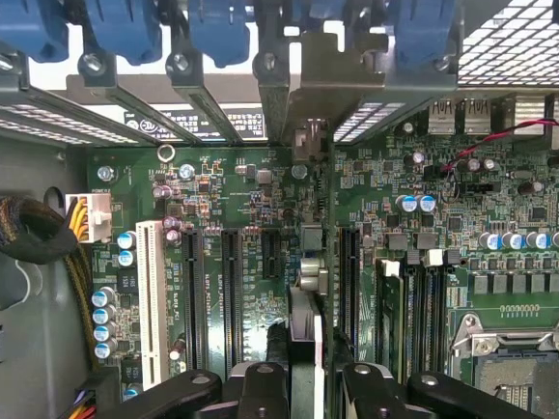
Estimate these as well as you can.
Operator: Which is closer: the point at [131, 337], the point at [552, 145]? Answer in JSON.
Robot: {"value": "point at [552, 145]"}
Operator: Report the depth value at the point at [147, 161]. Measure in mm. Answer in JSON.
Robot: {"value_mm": 199}
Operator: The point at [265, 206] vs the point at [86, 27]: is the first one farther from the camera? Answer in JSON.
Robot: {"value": true}
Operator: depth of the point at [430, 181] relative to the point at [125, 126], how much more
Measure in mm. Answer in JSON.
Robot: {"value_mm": 51}
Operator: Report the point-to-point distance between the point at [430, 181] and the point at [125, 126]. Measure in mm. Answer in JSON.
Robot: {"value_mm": 149}
